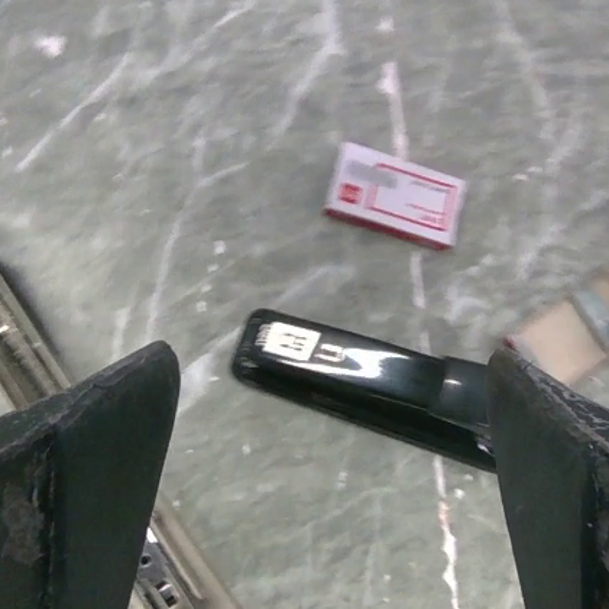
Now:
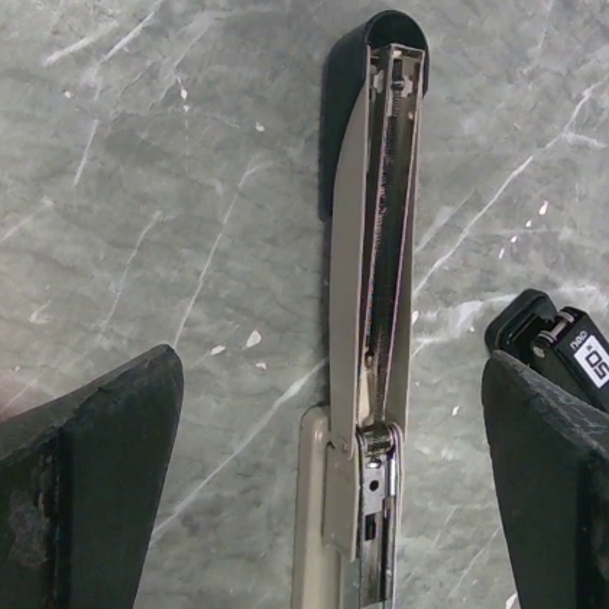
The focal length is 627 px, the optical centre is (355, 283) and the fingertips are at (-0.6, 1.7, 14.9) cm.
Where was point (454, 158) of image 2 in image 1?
[101, 274]
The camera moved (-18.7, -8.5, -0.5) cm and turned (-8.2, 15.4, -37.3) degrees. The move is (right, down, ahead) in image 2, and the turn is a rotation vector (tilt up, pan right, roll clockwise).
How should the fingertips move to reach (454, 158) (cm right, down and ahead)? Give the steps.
In image 1: (101, 274)
Lens distortion: small
Corrected for the turn = (101, 274) rotated by (8.2, -15.4, 37.3) degrees = (-21, -62)
Shift in x = -21 - 454 = -475 px
Pixels from centre = -21 - 355 = -376 px
Depth = (focal length * move right - pixels from centre * move ahead) / shift = (627 * (-18.7) - (-376) * (-0.5)) / (-475) = (-11724.9 - 188) / (-475) = -11912.9 / (-475) = 25.1 cm
Right of the camera = (x - centre x) * depth / focal length = (454 - 355) * 25.1 / 627 = 4.0 cm
Down from the camera = (y - centre y) * depth / focal length = (158 - 283) * 25.1 / 627 = -5.0 cm
Offset = (right, down, depth) - fingertips = (4.0, -5.0, 25.1) - (-0.6, 1.7, 14.9) = (4.6, -6.7, 10.2) cm
Would closing now pinch that exact spot? no
